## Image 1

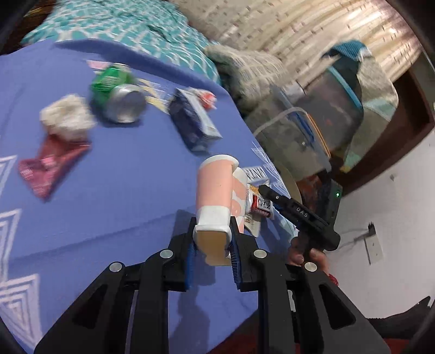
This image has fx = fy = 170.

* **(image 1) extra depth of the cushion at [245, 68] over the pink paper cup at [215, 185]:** 51.1 centimetres
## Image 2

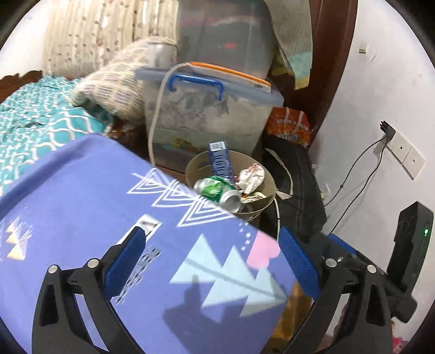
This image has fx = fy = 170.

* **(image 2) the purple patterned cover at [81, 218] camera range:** 22.6 centimetres
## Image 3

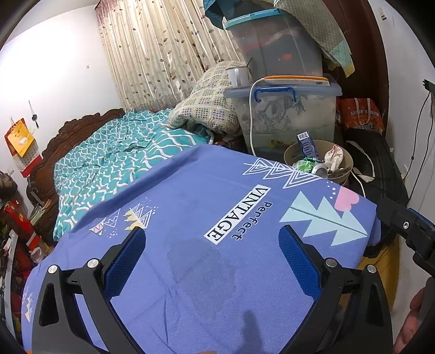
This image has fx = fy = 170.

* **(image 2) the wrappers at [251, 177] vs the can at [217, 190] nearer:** the can
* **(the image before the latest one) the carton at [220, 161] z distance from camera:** 39.6 centimetres
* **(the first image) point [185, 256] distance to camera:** 7.7 centimetres
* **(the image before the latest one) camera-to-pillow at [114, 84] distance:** 43.7 centimetres
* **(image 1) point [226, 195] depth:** 11.3 centimetres
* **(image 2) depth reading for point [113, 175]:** 31.5 centimetres
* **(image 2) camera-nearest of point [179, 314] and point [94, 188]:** point [179, 314]
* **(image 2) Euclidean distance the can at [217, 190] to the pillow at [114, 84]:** 51.6 centimetres
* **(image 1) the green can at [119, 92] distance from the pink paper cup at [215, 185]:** 16.9 centimetres
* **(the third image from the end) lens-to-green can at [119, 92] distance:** 16.2 centimetres
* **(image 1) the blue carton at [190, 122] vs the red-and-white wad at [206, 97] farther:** the red-and-white wad
